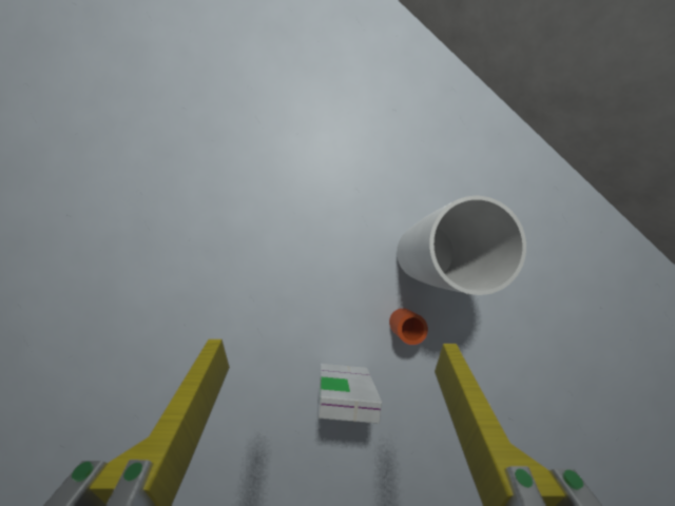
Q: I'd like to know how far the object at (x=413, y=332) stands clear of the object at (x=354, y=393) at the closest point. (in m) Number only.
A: 0.053
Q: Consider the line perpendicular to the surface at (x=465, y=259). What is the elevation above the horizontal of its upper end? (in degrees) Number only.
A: 4
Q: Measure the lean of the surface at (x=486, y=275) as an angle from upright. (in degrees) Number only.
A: 1
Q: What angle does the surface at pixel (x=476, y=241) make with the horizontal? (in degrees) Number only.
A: 87
